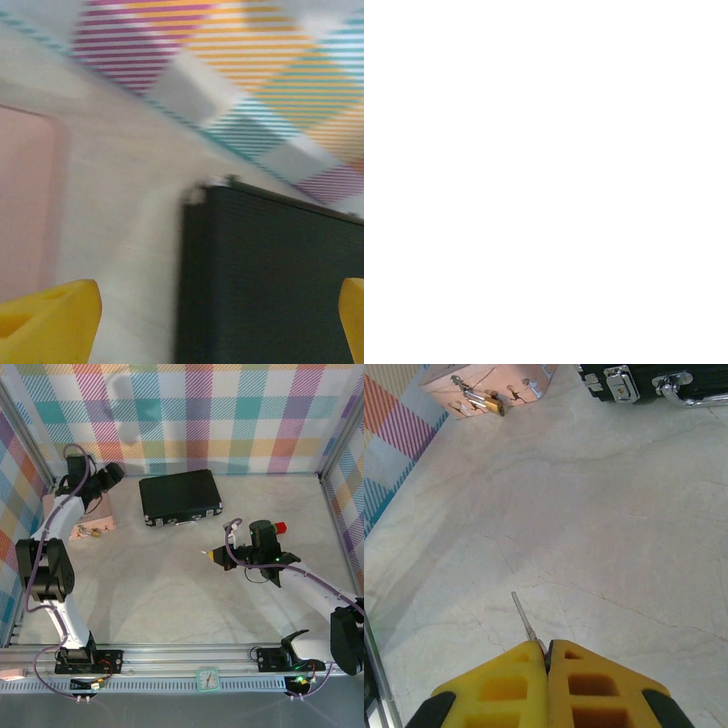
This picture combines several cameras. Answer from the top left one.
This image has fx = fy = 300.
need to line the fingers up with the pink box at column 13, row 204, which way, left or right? left
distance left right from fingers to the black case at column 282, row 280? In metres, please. 0.063 m to the right
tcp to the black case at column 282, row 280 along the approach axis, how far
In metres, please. 0.149 m
